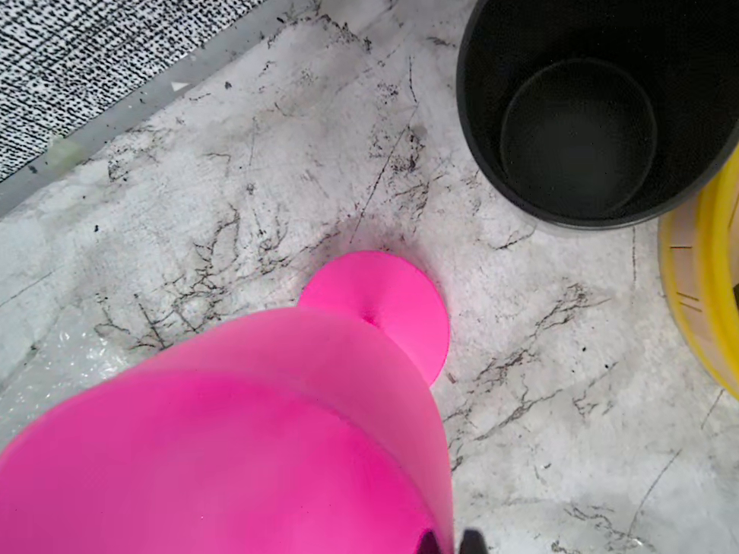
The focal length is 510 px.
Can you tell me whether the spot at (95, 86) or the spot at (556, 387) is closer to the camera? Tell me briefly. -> That would be the spot at (556, 387).
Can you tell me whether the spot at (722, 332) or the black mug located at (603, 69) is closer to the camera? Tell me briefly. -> That would be the spot at (722, 332).
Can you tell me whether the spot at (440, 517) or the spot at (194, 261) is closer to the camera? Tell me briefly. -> That would be the spot at (440, 517).
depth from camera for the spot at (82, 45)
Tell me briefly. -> About 257 mm.
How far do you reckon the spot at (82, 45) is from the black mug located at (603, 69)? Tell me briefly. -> I get 236 mm.
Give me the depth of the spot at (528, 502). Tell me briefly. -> It's roughly 234 mm from the lens.
